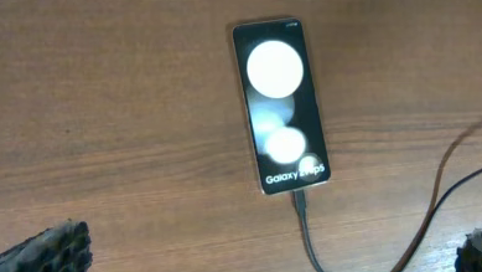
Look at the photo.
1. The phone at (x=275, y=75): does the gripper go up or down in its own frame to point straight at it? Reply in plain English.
In the gripper frame, pointing straight at the phone at (x=275, y=75) requires the gripper to move down.
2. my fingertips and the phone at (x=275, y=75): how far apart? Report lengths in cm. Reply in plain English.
Right now, the phone at (x=275, y=75) is 30.8 centimetres from the gripper tips.
